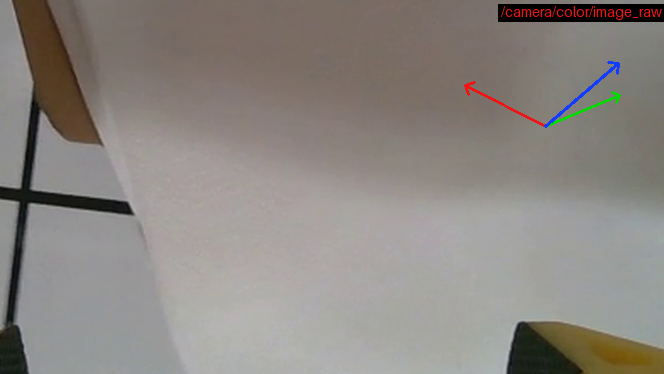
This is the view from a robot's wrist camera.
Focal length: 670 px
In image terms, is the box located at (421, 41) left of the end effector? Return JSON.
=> {"result": false}
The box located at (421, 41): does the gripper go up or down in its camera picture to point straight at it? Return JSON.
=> {"result": "up"}
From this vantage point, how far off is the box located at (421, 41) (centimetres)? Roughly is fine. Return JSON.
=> {"result_cm": 15}
